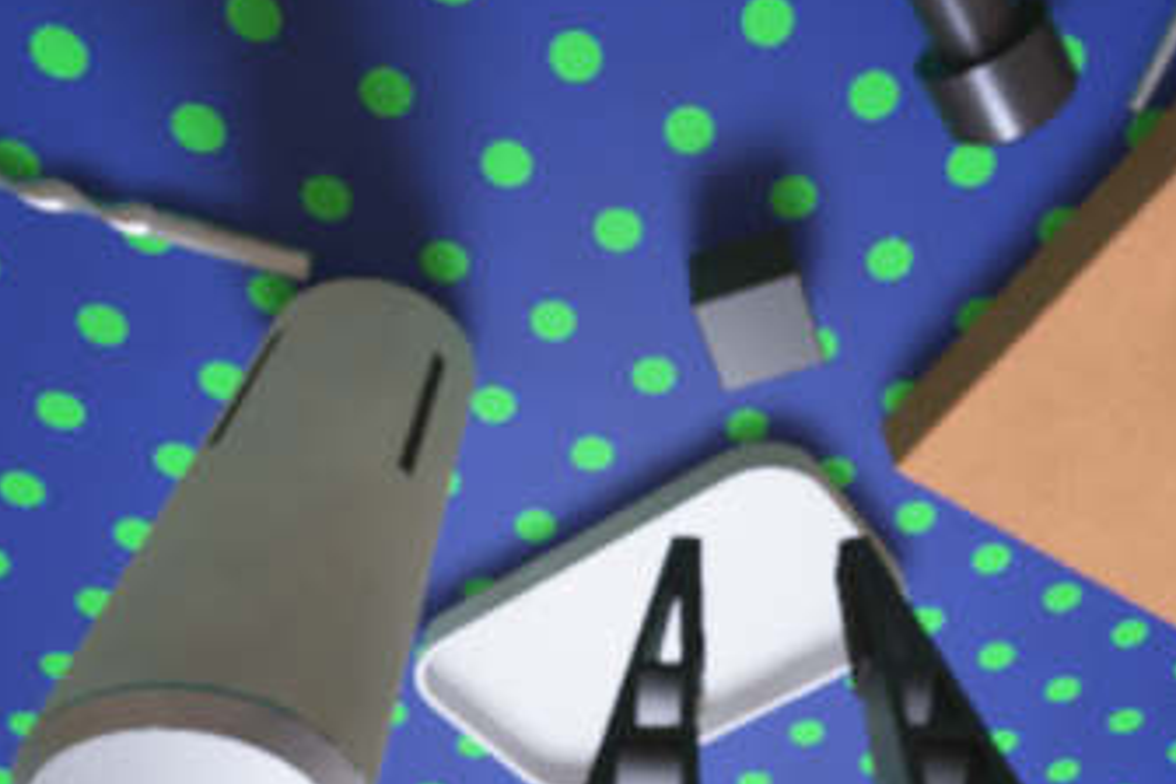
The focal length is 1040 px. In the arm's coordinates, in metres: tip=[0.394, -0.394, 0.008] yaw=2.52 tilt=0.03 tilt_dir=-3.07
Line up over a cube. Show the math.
Cube: pixel (754, 309)
Going straight down, the gripper lands at: (731, 309)
Offset right in the image ≈ 0.006 m
Offset up in the image ≈ 0.000 m
Image right, in the arm's axes = (cos(yaw), sin(yaw)) = (cos(2.52), sin(2.52)) = (-0.813, 0.582)
Image up, in the arm's axes = (-sin(yaw), cos(yaw)) = (-0.582, -0.813)
Move = offset right × image right + offset up × image up = 0.006 × (-0.813, 0.582) + 0.000 × (-0.582, -0.813) = (-0.005, 0.003) m
New position = tip + move = (0.394, -0.394) + (-0.005, 0.003) = (0.389, -0.391) m
Distance to move = √((-0.005)² + 0.003²) = 0.006 m
Lined up before moving (within 0.02 m)? 0.006 < 0.02, so yes
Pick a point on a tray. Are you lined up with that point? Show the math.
Tray: pixel (589, 596)
Going straight down, the gripper lands at: (731, 309)
Offset right in the image ≈ -0.036 m
Offset up in the image ≈ -0.115 m
Image right, in the arm's axes = (cos(yaw), sin(yaw)) = (cos(2.52), sin(2.52)) = (-0.813, 0.582)
Image up, in the arm's axes = (-sin(yaw), cos(yaw)) = (-0.582, -0.813)
Move = offset right × image right + offset up × image up = -0.036 × (-0.813, 0.582) + (-0.115) × (-0.582, -0.813) = (0.096, 0.073) m
New position = tip + move = (0.394, -0.394) + (0.096, 0.073) = (0.490, -0.321) m
Distance to move = √(0.096² + 0.073²) = 0.121 m
Lined up (within 0.02 m)? 0.121 ≥ 0.02, so no
